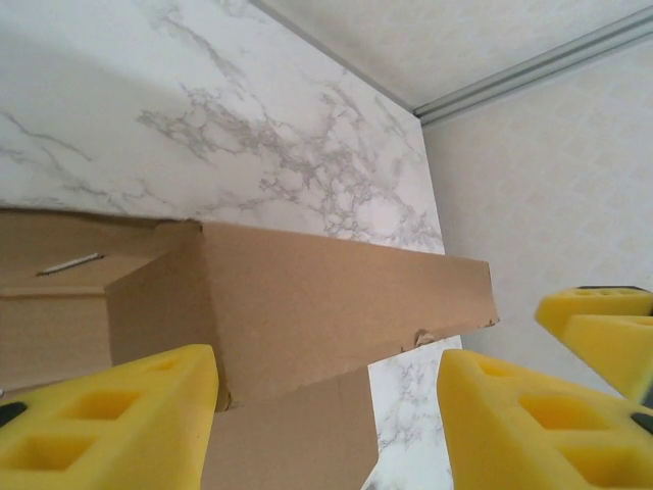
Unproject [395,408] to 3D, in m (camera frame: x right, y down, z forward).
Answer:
(0.083, 0.196, 0.471)

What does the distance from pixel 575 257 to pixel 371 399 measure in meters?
0.435

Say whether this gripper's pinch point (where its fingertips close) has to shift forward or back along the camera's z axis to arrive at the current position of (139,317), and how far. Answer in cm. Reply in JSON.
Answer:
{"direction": "forward", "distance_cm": 2.5}

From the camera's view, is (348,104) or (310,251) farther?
(348,104)

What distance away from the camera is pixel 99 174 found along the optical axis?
24.9 centimetres

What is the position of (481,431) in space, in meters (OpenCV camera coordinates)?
(0.028, 0.034, 0.071)

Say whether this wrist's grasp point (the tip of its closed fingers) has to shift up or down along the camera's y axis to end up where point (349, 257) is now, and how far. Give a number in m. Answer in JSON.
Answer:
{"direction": "up", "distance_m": 0.024}

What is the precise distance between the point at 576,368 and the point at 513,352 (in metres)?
0.095

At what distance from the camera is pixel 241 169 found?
350 millimetres

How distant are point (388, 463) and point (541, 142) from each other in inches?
22.23

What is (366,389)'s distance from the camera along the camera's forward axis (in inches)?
16.81

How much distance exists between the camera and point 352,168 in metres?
0.508

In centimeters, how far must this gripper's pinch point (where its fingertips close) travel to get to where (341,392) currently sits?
31.8

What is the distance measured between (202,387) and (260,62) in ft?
1.260

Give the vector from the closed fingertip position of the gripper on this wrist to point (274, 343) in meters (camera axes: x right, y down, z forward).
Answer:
(-0.015, -0.002, 0.015)

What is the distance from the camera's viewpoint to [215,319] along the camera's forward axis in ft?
0.323

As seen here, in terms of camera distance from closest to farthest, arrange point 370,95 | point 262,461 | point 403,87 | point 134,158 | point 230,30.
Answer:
point 134,158 → point 262,461 → point 230,30 → point 370,95 → point 403,87

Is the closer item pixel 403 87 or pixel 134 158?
pixel 134 158

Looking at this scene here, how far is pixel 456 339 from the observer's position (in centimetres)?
68.2

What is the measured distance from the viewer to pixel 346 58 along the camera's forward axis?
56.7 centimetres

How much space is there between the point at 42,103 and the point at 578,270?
2.336 ft

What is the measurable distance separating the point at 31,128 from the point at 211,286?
7.87 inches

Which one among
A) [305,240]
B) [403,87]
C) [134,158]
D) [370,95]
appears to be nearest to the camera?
[305,240]

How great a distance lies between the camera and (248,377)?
0.327ft

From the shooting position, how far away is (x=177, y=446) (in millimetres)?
73

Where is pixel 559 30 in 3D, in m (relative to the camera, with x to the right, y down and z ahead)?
(0.351, -0.319, 0.591)

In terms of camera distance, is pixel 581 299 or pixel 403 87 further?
pixel 403 87
